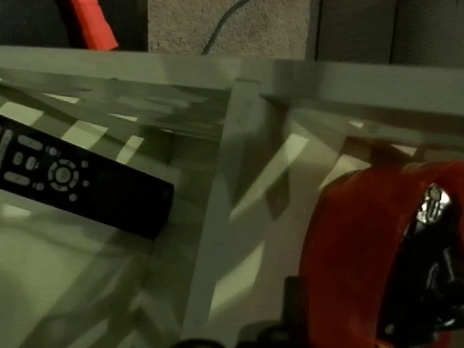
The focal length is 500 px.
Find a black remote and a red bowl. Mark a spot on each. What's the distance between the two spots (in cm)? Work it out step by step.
Black remote: at (33, 167), depth ≈ 39.5 cm
Red bowl: at (346, 262), depth ≈ 20.3 cm
Gap across the image ≈ 24.0 cm
Depth gap = 39.5 − 20.3 = 19.2 cm
Straight-line distance = √(gap across the image² + depth gap²) = √(24.0² + 19.2²) = 30.7 cm
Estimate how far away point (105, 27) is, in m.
0.503
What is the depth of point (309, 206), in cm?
21.5
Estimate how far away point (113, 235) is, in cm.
50.2
